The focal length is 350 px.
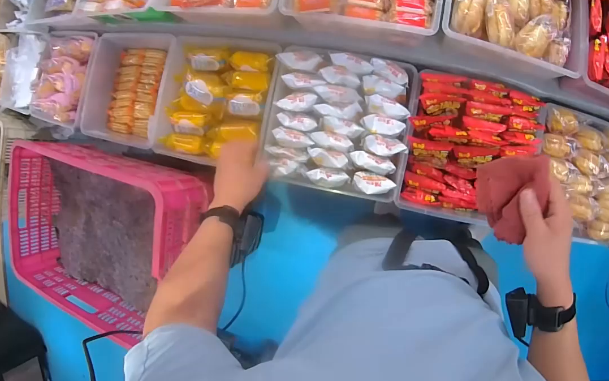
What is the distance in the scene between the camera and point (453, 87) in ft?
2.06

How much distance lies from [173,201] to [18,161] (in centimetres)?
57.4

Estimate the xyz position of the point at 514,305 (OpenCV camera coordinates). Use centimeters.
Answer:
(27.6, 16.0, 38.8)

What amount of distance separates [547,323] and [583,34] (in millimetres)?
557

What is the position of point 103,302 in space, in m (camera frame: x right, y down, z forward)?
(-0.559, 0.318, 0.816)

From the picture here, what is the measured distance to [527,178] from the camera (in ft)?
1.14

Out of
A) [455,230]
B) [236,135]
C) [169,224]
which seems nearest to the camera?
[169,224]

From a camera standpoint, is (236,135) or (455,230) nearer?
(236,135)

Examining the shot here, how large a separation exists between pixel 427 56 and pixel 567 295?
22.50 inches

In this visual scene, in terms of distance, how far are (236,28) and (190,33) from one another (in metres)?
0.13

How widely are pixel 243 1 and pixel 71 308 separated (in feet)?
2.86

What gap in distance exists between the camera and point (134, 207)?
843mm

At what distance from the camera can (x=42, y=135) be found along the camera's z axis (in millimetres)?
1146

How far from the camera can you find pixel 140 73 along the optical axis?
2.980 ft

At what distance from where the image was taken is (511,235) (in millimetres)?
383

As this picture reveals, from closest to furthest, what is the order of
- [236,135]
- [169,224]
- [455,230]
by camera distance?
[169,224] → [236,135] → [455,230]

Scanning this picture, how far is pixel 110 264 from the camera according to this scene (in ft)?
2.86

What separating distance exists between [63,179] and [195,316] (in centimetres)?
75.1

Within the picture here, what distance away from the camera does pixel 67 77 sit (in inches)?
33.01

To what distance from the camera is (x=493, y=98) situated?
0.62m

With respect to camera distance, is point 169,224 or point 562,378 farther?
point 169,224

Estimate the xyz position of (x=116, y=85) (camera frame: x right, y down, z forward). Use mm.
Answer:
(-592, -312, 934)
